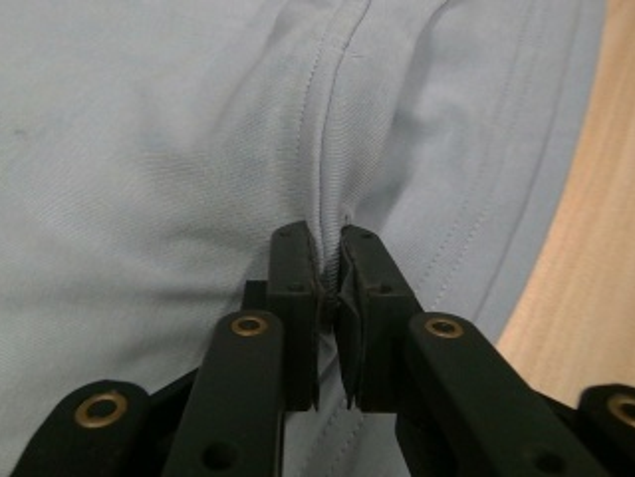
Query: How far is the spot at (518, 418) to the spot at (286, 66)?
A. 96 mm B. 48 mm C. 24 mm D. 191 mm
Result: A.
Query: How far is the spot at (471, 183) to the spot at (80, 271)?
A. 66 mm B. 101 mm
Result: B.
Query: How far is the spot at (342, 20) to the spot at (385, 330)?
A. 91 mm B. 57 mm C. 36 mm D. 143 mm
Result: A.
